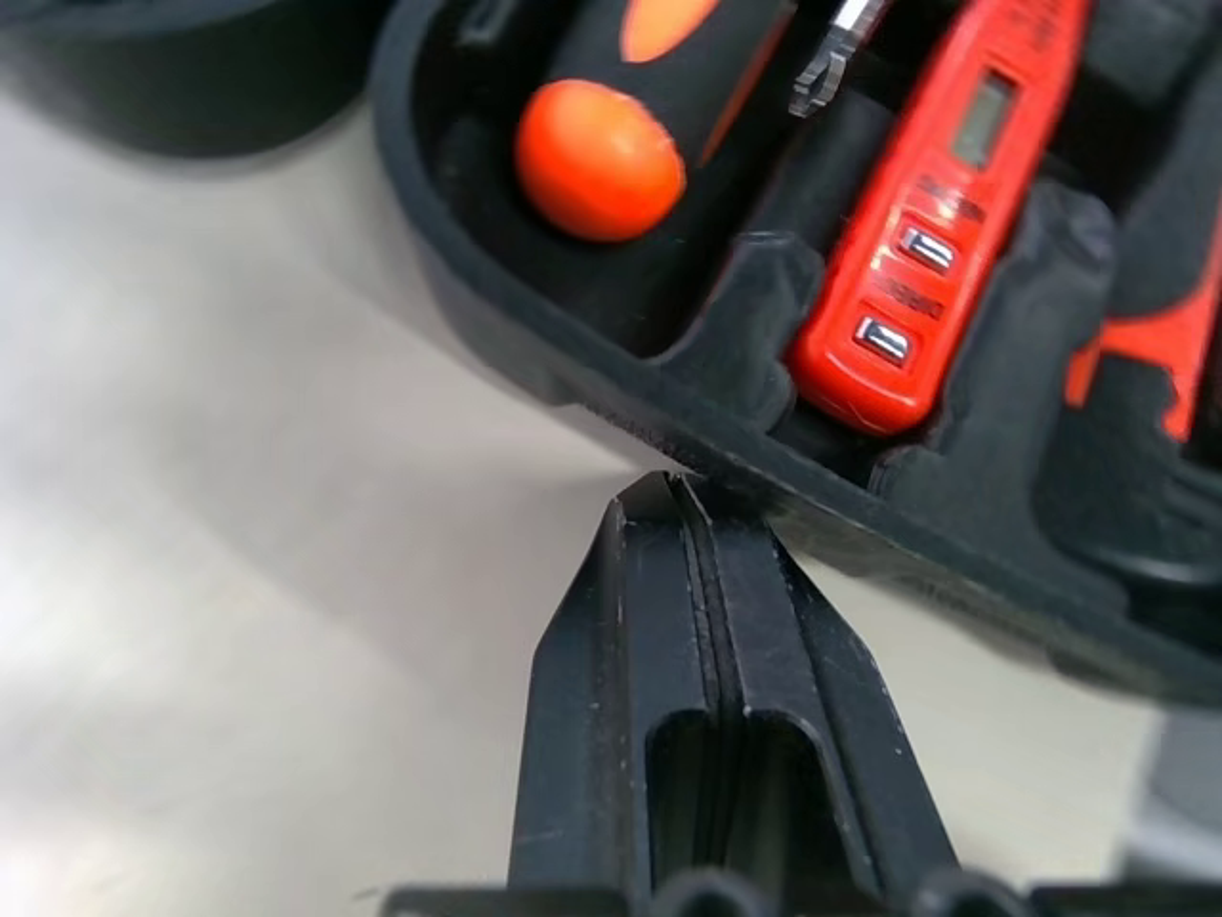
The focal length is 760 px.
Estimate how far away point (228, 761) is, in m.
0.090
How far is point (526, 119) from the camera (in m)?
0.096
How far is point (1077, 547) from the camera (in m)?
0.088
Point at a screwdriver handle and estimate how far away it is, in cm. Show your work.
Pixel: (602, 157)
Edges: (557, 49), (720, 138)
Size in the image = sqrt((720 - 557)^2 + (138 - 49)^2) = 186 px
True size: about 2.4 cm
Distance from the camera = focal length * true size / size in the image = 760 * 2.4 / 186 = 9.8 cm
